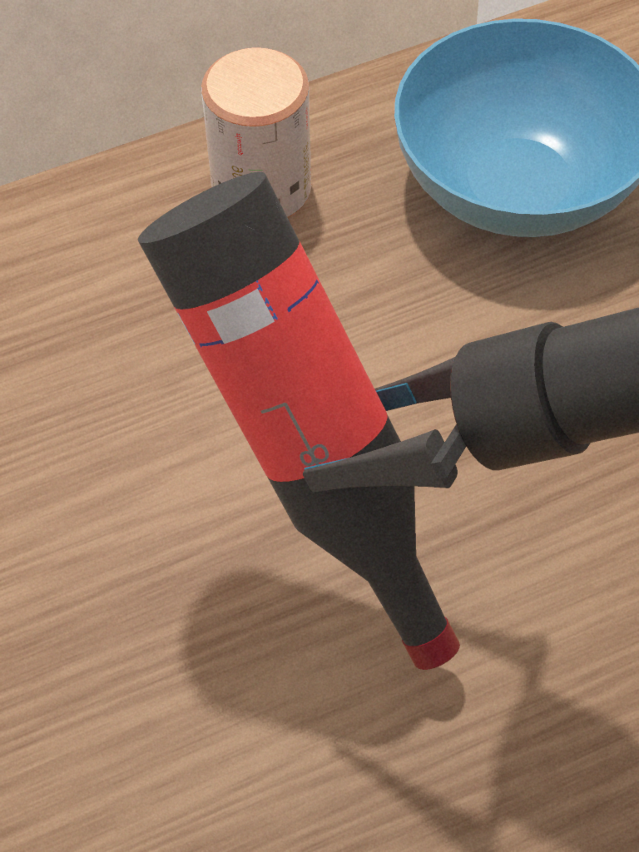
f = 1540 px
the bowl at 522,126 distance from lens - 1.171 m
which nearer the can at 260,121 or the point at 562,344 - the point at 562,344
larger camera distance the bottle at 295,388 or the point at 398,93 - the point at 398,93
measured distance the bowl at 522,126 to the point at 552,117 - 0.023 m
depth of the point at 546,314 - 1.081 m
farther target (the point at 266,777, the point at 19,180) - the point at 19,180
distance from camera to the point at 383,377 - 1.054 m
